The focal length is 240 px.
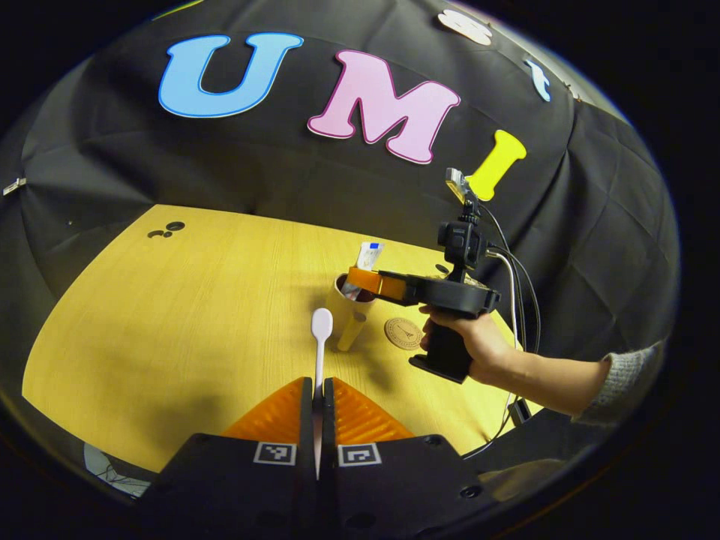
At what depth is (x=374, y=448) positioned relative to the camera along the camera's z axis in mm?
64

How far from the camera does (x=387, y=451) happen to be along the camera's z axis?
61mm

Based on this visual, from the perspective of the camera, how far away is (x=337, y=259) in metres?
0.629

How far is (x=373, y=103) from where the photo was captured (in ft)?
1.477

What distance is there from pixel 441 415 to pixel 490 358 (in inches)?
8.42

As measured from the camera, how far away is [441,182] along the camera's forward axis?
0.663 m

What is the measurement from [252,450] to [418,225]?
2.661ft

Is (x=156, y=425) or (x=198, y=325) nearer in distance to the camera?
(x=156, y=425)

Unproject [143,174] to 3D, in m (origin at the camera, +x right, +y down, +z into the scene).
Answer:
(-0.604, -0.332, 0.426)

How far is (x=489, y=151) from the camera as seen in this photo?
22.79 inches

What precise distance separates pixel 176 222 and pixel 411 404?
74.3 centimetres

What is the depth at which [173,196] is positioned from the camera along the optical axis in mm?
533

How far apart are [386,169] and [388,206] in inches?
5.45

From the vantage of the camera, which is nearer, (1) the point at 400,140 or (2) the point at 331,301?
(2) the point at 331,301

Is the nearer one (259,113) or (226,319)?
(226,319)

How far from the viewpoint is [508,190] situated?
26.99 inches

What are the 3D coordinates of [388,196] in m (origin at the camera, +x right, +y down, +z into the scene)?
(0.092, -0.249, 0.685)
